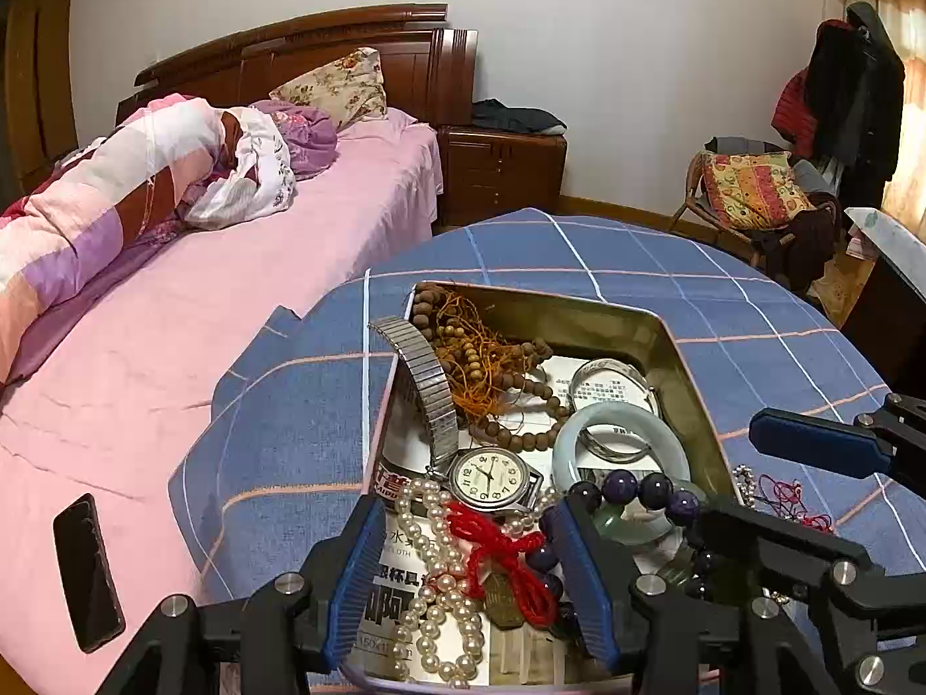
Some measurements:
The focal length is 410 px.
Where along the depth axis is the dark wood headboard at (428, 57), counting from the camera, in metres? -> Approximately 1.269 metres.
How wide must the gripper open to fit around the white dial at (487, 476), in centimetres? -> The white dial at (487, 476): about 3.5 centimetres.
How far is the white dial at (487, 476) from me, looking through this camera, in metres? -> It's 0.179 metres away.
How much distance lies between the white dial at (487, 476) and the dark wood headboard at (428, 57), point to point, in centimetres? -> About 184.6 centimetres apart.
